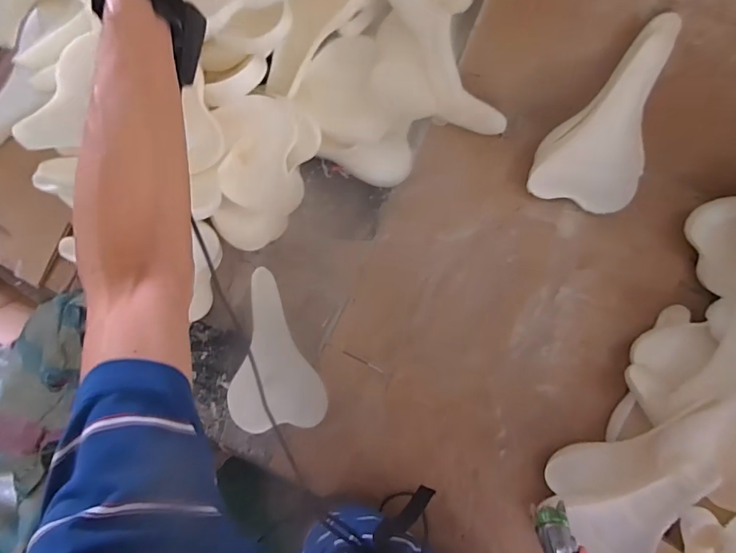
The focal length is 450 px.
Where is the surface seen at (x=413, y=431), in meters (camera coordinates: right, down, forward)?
(0.076, 0.260, 0.747)

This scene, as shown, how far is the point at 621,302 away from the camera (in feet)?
2.399

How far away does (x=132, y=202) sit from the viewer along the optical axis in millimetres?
305

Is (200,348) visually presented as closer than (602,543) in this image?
No

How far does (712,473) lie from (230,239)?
72.7 centimetres

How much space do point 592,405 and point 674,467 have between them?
0.459 ft

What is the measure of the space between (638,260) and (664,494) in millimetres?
355

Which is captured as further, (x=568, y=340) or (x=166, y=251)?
(x=568, y=340)

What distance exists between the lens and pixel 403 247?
76.0 cm

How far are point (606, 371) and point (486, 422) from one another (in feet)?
0.680

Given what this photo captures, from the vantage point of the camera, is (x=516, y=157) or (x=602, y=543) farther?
(x=516, y=157)

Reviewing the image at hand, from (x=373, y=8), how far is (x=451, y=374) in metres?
0.563

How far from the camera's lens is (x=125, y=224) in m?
0.299

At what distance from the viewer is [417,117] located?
2.386 feet

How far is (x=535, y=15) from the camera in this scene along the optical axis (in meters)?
0.665

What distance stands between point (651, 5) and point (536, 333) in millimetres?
483

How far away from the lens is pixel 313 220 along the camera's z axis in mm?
769

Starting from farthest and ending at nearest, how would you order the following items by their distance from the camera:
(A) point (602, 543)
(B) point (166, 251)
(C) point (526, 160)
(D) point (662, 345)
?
(C) point (526, 160)
(D) point (662, 345)
(A) point (602, 543)
(B) point (166, 251)

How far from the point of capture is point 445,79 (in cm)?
70.8

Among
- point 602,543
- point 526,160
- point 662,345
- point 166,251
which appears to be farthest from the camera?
point 526,160

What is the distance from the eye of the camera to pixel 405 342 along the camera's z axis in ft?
2.460

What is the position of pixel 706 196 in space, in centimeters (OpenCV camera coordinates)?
(56.1, -13.3, 73.9)

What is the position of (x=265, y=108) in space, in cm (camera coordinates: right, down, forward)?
(-14.2, -23.3, 61.9)
